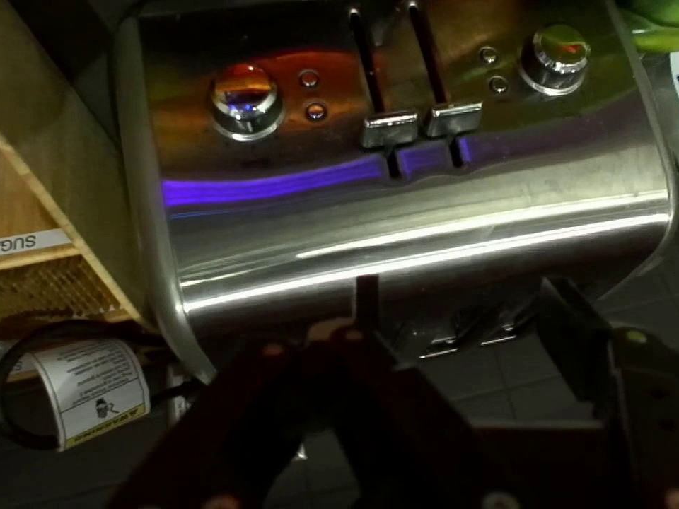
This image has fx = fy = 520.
Input: From the camera's viewpoint, is the point at 18,74 closer in than the point at 513,401?
Options: Yes | No
Output: Yes
Input: Roughly how far is the wooden box at pixel 51,156 from the point at 143,165 in the actual scene?
Options: 8.1 cm | 4.3 cm | 15.2 cm
Output: 8.1 cm
Input: Guess how far the wooden box at pixel 51,156 is from the lens.
Options: 49.1 cm | 17.7 cm | 29.5 cm
Output: 29.5 cm
Input: From where this photo was taken, how far away is the point at 143,165?
Options: 42.2 cm | 71.5 cm | 25.0 cm | 14.8 cm
Output: 25.0 cm
Input: Straight-line distance, the point at 513,401 to the point at 102,481?
Options: 36.0 cm | 109.7 cm | 62.9 cm | 20.6 cm
Output: 36.0 cm
Input: The point at 562,93 — depth?
Options: 17.6 cm | 66.2 cm | 42.6 cm | 27.4 cm
Output: 27.4 cm
Input: Would you say the point at 565,305 lies more than 30 cm from where the camera is?
Options: No | Yes
Output: No
Input: Say the depth of the point at 102,481.
Options: 71.9 cm | 116.0 cm | 44.6 cm | 27.7 cm
Output: 44.6 cm
